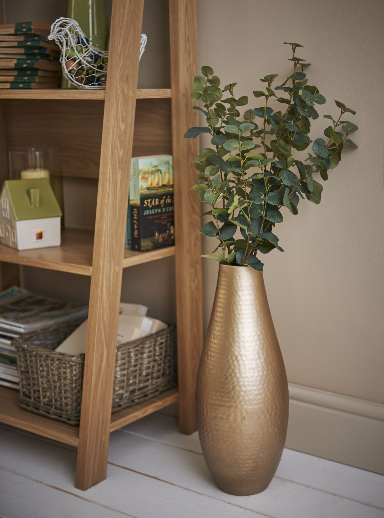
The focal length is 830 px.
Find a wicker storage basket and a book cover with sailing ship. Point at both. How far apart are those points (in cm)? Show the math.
Wicker storage basket: pixel (67, 371), depth ~ 169.3 cm
Book cover with sailing ship: pixel (151, 202), depth ~ 175.2 cm
Gap across the image ~ 38.9 cm
Depth gap = 175.2 - 169.3 = 5.9 cm
Distance = sqrt(gap across the image**2 + depth gap**2) = sqrt(38.9**2 + 5.9**2) = 39.3 cm
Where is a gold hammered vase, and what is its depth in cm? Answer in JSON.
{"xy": [241, 386], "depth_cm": 156.8}
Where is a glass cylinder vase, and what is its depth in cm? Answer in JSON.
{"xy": [38, 169], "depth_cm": 189.4}
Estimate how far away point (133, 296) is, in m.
2.02
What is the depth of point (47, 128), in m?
2.06
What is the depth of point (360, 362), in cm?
171.7
